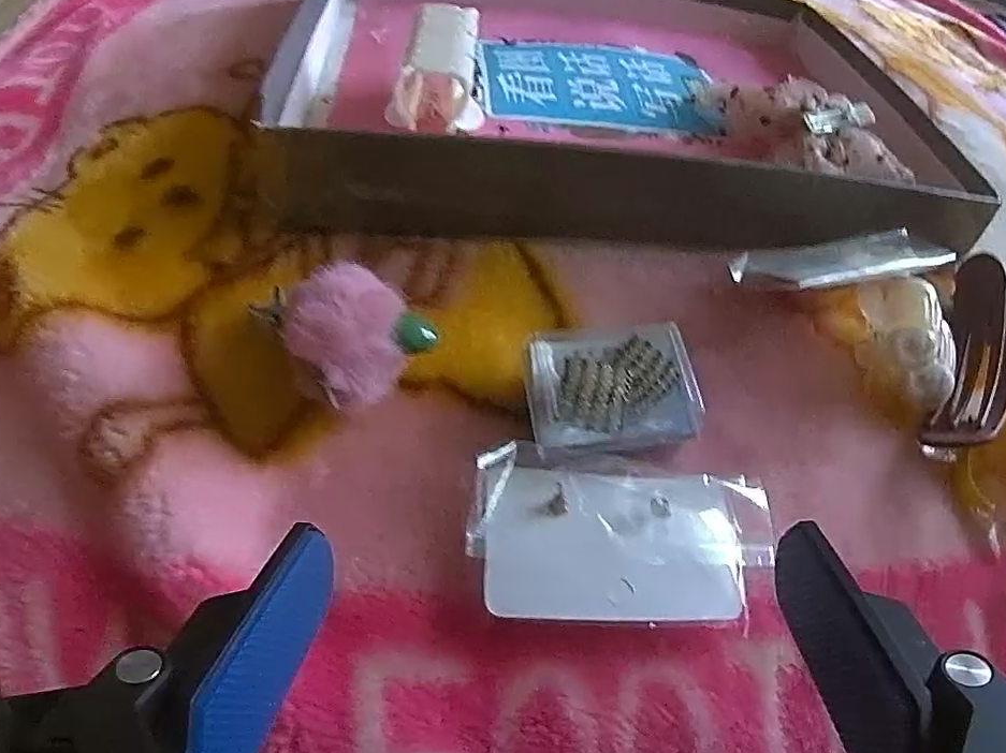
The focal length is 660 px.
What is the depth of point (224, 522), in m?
0.143
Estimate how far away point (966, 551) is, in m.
0.185
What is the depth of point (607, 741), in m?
0.138
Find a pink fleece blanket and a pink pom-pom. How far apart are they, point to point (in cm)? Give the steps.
Pink fleece blanket: pixel (16, 429), depth: about 14.5 cm
Pink pom-pom: pixel (338, 318), depth: about 15.4 cm
Gap in the image plane: about 10.7 cm
Depth gap = 15.4 - 14.5 = 0.9 cm
Total distance = sqrt(gap in the image plane^2 + depth gap^2) = sqrt(10.7^2 + 0.9^2) = 10.7 cm
